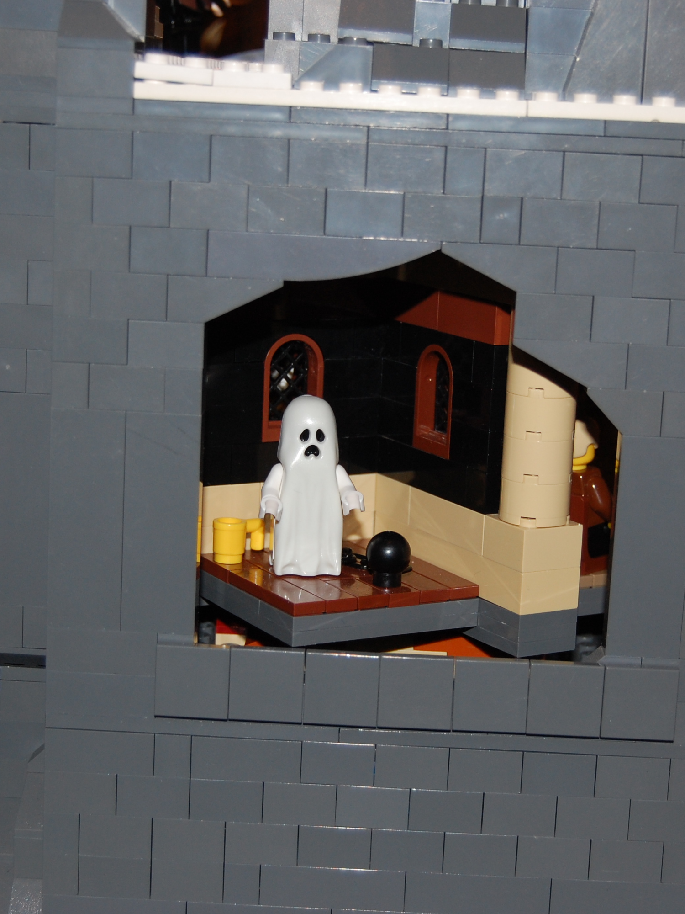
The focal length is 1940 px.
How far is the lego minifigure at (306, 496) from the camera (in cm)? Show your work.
Edge pixels: (328, 404), (279, 576)
Actual size ≈ 4.1 cm
Apparent size = √((328 − 279)² + (576 − 404)²) = 179 px
Distance from the camera = focal length × actual size / apparent size = 1940 × 4.1 / 179 = 44.4 cm
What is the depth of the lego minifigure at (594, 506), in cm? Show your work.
Edge pixels: (587, 421), (587, 574)
Actual size ≈ 3.6 cm
Apparent size = 574 − 421 = 153 px
Distance from the camera = focal length × actual size / apparent size = 1940 × 3.6 / 153 = 45.6 cm
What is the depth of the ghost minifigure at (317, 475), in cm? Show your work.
Edge pixels: (327, 402), (277, 575)
Actual size ≈ 4.1 cm
Apparent size = √((327 − 277)² + (575 − 402)²) = 180 px
Distance from the camera = focal length × actual size / apparent size = 1940 × 4.1 / 180 = 44.2 cm
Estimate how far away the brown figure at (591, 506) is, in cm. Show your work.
Edge pixels: (590, 419), (590, 574)
Actual size ≈ 3.7 cm
Apparent size = 574 − 419 = 155 px
Distance from the camera = focal length × actual size / apparent size = 1940 × 3.7 / 155 = 46.3 cm
